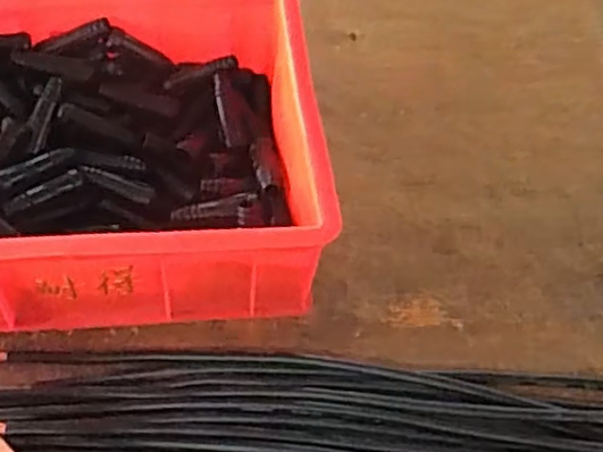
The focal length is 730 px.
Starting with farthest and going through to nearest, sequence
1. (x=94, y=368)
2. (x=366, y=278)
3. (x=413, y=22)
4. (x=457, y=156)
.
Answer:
(x=413, y=22) → (x=457, y=156) → (x=366, y=278) → (x=94, y=368)

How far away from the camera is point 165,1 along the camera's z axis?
677 mm

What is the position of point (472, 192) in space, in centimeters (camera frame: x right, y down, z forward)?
(16.7, -3.5, 75.7)

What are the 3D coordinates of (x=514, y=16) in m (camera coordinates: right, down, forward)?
(0.247, -0.246, 0.879)

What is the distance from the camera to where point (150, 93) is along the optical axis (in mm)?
697

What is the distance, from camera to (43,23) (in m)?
0.680

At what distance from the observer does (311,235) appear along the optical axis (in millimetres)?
544

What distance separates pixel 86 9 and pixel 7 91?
11.1 cm

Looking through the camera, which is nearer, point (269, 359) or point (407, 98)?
point (269, 359)

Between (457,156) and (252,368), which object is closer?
(252,368)

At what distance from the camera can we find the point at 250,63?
0.732m

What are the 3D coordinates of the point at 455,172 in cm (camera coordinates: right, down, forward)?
(15.4, -5.6, 77.0)

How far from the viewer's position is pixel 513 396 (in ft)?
2.086

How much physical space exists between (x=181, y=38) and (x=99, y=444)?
15.06 inches

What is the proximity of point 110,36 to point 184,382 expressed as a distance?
33.5cm

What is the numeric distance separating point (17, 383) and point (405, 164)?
42.7 cm

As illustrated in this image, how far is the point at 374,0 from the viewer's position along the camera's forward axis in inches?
35.20

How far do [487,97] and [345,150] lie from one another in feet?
0.557

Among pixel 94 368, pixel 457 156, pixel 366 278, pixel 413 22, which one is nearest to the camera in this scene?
pixel 94 368

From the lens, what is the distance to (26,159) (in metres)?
0.629

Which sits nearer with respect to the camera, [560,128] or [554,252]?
[554,252]

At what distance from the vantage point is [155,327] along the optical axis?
2.115 ft

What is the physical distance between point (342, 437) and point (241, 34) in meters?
0.377
